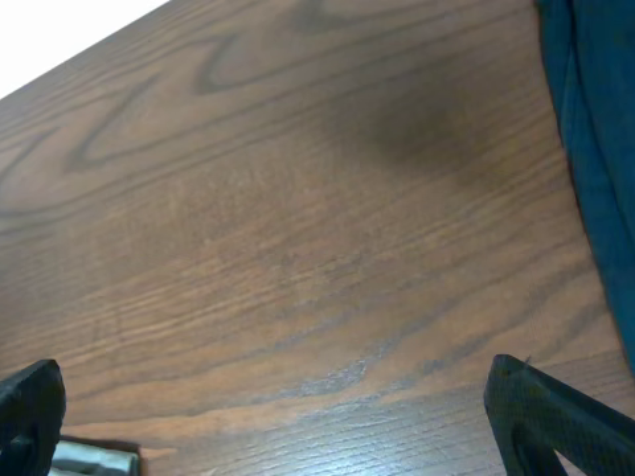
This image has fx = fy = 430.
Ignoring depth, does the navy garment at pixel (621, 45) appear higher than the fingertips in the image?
yes

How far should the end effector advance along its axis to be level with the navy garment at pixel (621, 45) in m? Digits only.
0.185

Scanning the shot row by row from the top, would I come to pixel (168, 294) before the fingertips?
yes

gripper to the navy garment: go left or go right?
right

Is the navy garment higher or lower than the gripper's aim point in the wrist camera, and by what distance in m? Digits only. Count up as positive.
0.070

